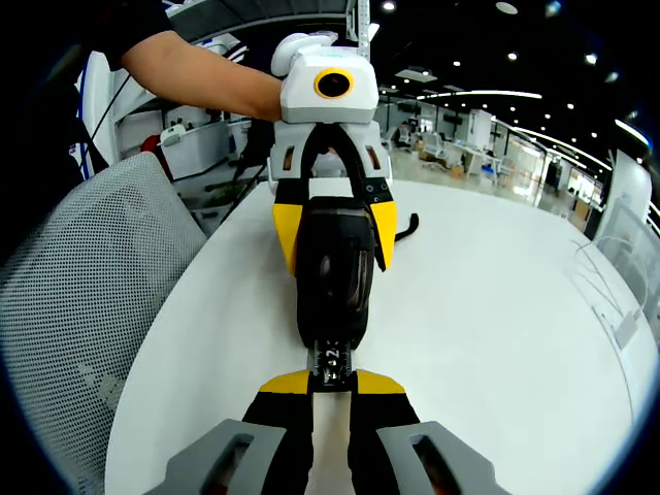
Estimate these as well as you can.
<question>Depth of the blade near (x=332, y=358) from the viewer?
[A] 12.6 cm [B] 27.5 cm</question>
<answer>[A] 12.6 cm</answer>
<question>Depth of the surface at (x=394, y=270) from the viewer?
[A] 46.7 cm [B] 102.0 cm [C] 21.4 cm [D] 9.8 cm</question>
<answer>[C] 21.4 cm</answer>
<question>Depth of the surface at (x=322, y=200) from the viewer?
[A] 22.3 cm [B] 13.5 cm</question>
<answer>[B] 13.5 cm</answer>
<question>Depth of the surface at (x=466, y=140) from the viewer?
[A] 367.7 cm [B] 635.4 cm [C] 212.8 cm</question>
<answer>[A] 367.7 cm</answer>
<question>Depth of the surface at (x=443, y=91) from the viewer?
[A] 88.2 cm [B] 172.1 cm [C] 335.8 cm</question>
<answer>[C] 335.8 cm</answer>
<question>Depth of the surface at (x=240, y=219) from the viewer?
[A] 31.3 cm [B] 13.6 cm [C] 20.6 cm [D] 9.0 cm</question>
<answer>[A] 31.3 cm</answer>
